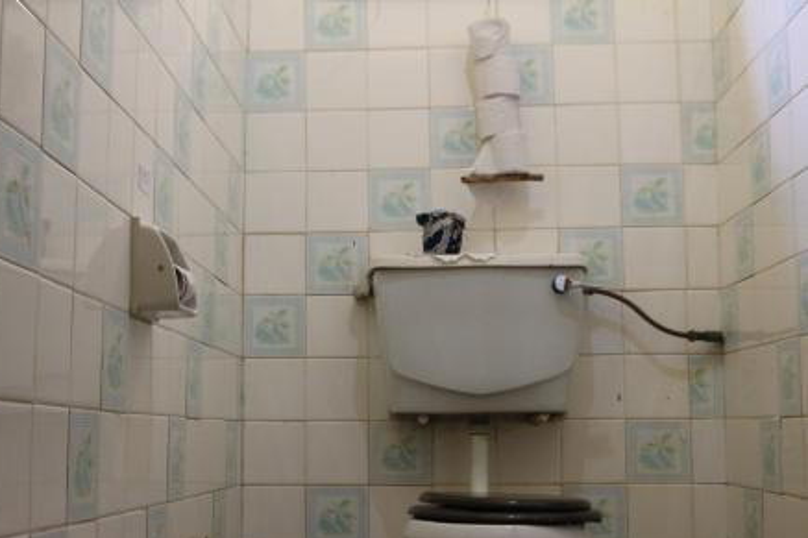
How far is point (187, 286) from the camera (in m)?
1.768
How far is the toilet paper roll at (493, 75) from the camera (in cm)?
268.0
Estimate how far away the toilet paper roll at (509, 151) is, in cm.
265.6
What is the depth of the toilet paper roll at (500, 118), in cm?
267.0
